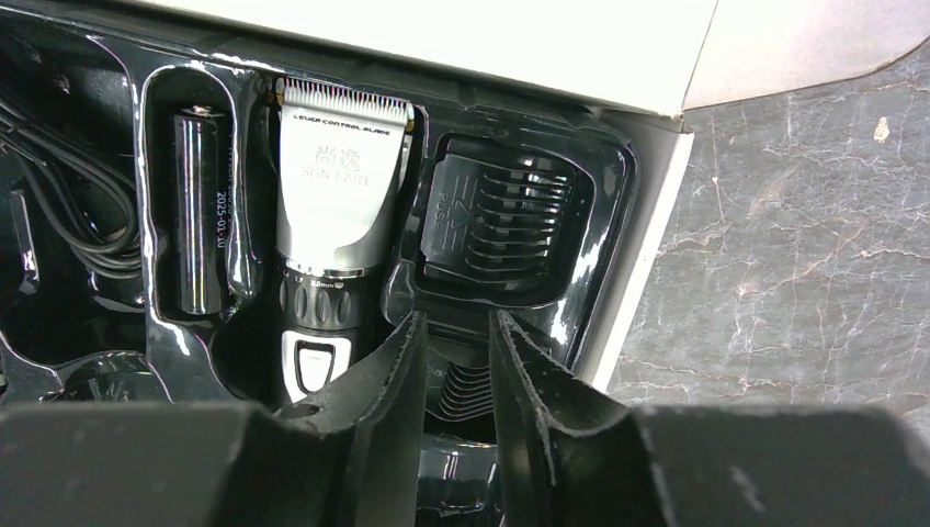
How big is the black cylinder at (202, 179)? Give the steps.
Actual size ≈ 6.7 cm
Edge pixels: (202, 107), (202, 314)
Size in the image = 314 - 107 = 207 px
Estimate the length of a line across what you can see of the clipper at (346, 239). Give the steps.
Actual size ≈ 3.6 cm
Edge pixels: (276, 240), (388, 239)
Size in the image = √((388 - 276)² + (240 - 239)²) = 112 px
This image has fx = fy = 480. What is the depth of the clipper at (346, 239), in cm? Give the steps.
Depth = focal length × actual size / size in the image = 480 × 3.6 / 112 = 15.4 cm
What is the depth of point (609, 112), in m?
0.14
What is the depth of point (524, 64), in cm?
12.4
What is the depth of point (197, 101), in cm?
13.4
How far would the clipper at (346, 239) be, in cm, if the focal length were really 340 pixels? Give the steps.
Depth = focal length × actual size / size in the image = 340 × 3.6 / 112 = 10.9 cm
